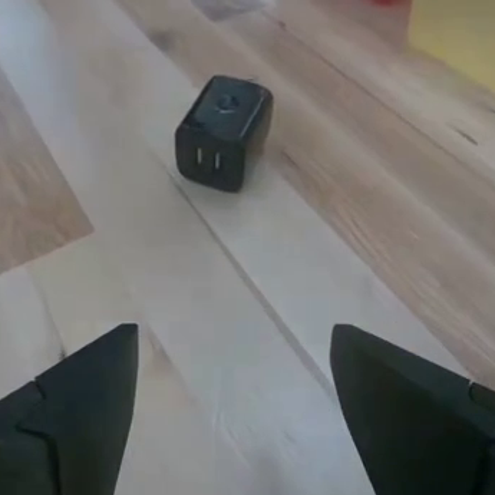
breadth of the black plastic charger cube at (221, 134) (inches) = 1.4
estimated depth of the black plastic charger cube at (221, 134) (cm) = 18.9
